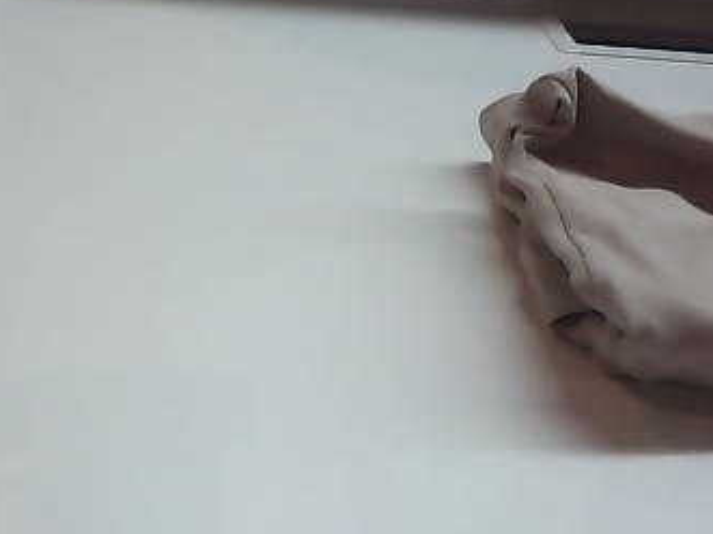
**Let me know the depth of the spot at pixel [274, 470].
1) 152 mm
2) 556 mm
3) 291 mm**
3

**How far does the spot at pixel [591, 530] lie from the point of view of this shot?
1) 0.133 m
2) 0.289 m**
2

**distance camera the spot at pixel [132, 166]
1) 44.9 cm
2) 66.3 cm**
1

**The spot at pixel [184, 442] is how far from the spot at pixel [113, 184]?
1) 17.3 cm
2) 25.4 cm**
1

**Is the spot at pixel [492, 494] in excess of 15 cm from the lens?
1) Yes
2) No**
1

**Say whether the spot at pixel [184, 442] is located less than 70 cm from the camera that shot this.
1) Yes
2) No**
1

